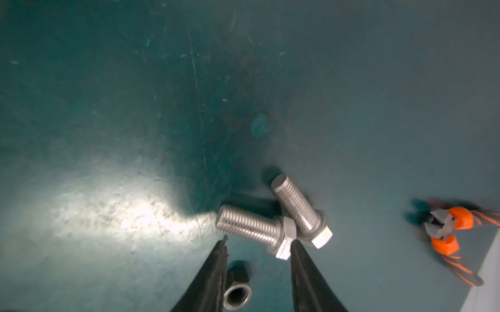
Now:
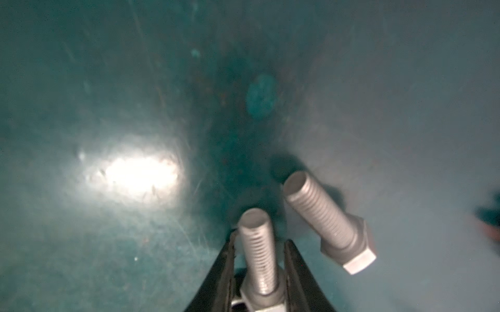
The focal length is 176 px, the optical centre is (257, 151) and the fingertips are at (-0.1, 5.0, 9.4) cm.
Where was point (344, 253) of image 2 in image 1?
[312, 232]
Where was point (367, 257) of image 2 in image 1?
[327, 234]
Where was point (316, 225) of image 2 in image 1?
[292, 211]
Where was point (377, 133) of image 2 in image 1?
[327, 152]
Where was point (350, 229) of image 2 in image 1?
[315, 215]
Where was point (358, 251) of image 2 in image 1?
[321, 230]
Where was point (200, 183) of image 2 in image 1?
[216, 182]
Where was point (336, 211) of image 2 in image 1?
[305, 201]
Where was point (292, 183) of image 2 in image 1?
[277, 181]
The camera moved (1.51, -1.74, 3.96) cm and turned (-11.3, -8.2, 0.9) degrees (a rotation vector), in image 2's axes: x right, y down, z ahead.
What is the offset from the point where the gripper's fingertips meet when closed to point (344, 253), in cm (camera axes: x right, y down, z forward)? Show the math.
Same point in image 1: (312, 232)
Lens distortion: small
With the camera's turn undone = (312, 232) rotated by (11.3, 8.2, -0.9) degrees = (337, 195)
Disparity in y = 195 - 253 = -58 px
Pixels from centre = 195 - 151 = 44 px
Depth = (focal length * move down - pixels from centre * move ahead) / disparity = (176 * (-1.74) - 44 * 3.96) / (-58) = (-306.24 - 174.24) / (-58) = -480.48 / (-58) = 8.3 cm
Right of the camera: about 4.1 cm
Down from the camera: about 4.5 cm
From the fingertips = (right, down, depth) - fingertips = (4.1, 4.5, 8.3) - (-0.1, 5.0, 9.4) = (4.2, -0.5, -1.1) cm
Is that point where the fingertips would close? maybe
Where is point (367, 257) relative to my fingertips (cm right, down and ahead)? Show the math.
Same point in image 1: (327, 234)
Lens distortion: small
With the camera's turn undone = (327, 234) rotated by (11.3, 8.2, -0.9) degrees = (353, 197)
Disparity in y = 197 - 257 = -60 px
Pixels from centre = 197 - 151 = 46 px
Depth = (focal length * move down - pixels from centre * move ahead) / disparity = (176 * (-1.74) - 46 * 3.96) / (-60) = (-306.24 - 182.16) / (-60) = -488.4 / (-60) = 8.1 cm
Right of the camera: about 5.1 cm
Down from the camera: about 4.6 cm
From the fingertips = (right, down, depth) - fingertips = (5.1, 4.6, 8.1) - (-0.1, 5.0, 9.4) = (5.2, -0.4, -1.3) cm
Is that point where the fingertips would close? no
